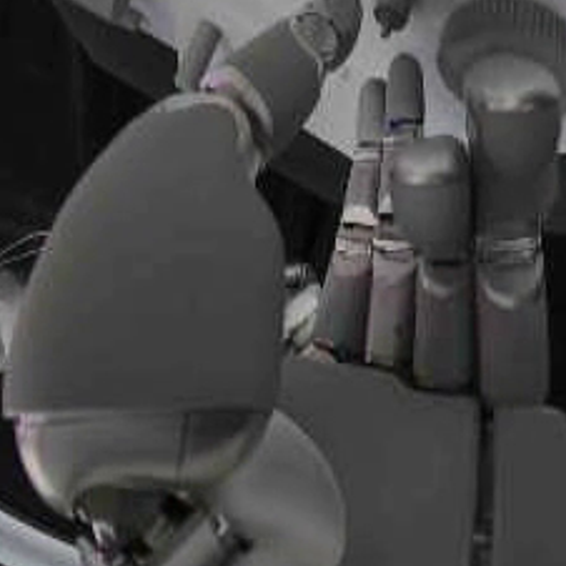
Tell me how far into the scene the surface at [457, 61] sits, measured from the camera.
11.3cm, roughly.
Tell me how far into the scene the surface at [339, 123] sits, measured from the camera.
28.1cm, roughly.
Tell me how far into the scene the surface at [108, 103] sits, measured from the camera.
118.8cm, roughly.
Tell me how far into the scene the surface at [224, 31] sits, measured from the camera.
17.3cm, roughly.
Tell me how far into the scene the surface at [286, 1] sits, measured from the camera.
14.1cm, roughly.
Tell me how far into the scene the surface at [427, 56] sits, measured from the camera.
13.9cm, roughly.
